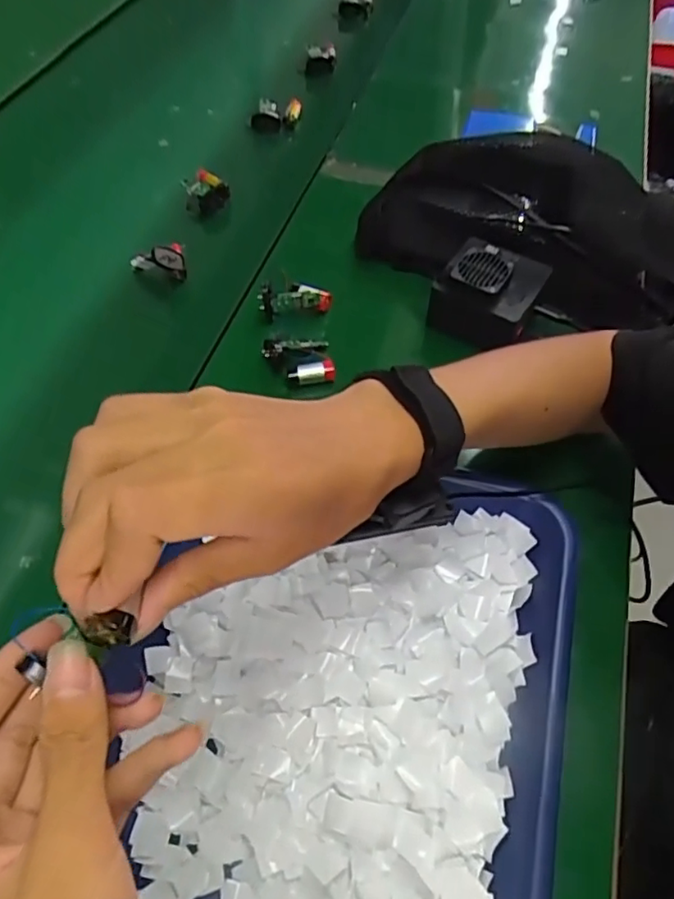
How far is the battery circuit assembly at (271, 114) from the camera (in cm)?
68.3
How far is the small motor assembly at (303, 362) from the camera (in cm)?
47.7
